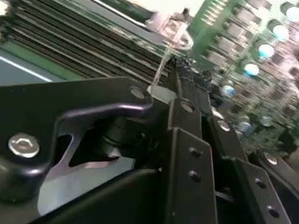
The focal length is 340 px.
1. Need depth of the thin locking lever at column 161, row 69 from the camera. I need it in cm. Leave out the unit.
21.7
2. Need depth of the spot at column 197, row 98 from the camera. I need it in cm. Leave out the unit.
13.6
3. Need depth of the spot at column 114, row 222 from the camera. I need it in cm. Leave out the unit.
6.9
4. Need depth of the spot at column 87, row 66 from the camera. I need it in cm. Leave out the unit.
22.1
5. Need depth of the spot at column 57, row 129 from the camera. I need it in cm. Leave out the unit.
8.4
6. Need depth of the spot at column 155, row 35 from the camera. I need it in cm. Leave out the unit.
20.7
